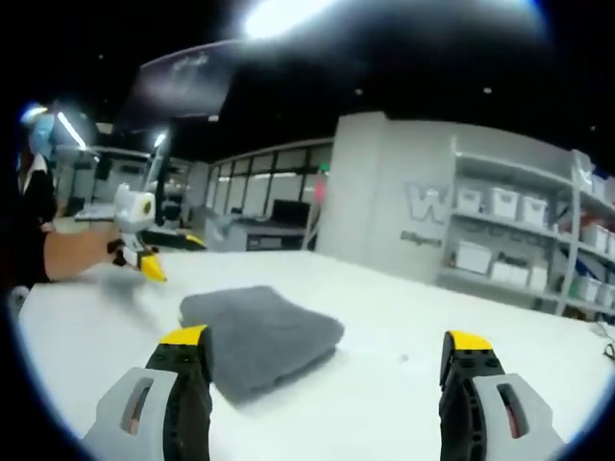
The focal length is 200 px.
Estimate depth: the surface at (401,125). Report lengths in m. 2.508 m
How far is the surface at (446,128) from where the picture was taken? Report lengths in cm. 217.6 cm
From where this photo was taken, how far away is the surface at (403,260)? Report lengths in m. 2.421 m
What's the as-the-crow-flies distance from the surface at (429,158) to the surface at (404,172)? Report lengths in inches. 16.5 in
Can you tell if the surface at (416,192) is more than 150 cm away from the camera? Yes
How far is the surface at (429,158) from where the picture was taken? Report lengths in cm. 232.1 cm
